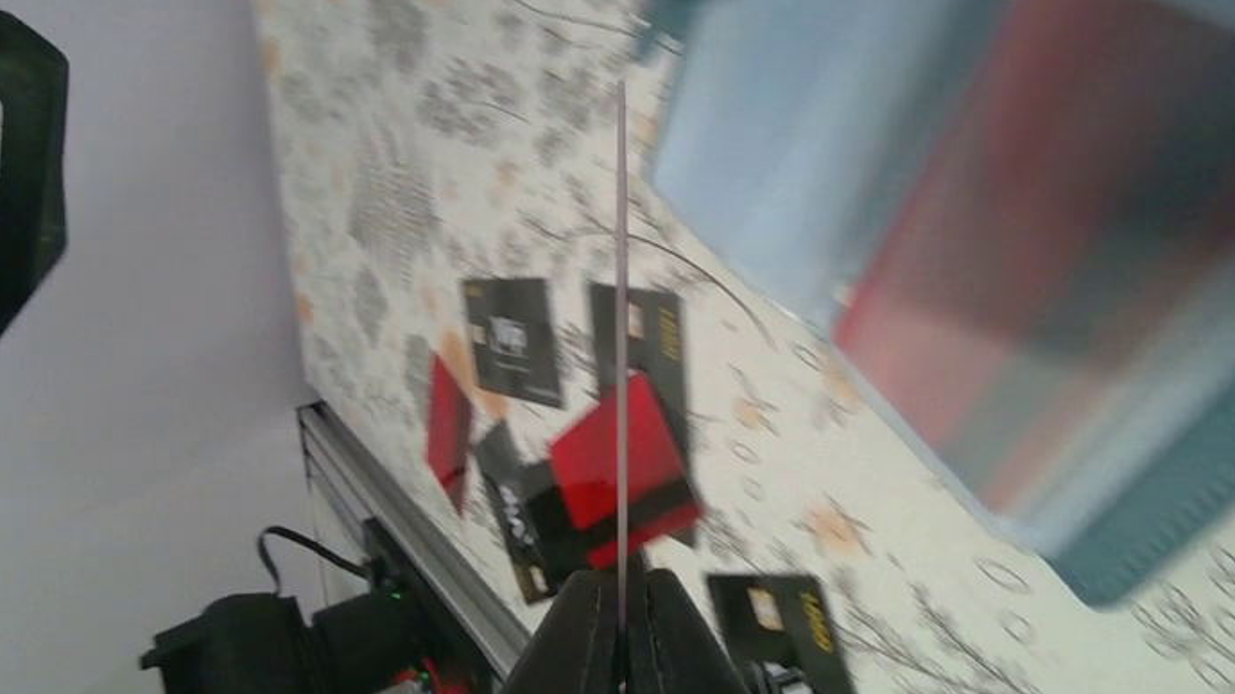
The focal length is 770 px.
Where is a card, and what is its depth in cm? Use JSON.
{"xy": [511, 334], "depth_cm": 33.6}
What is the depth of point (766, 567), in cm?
22.7
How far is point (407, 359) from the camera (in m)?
0.459
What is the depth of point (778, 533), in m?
0.219
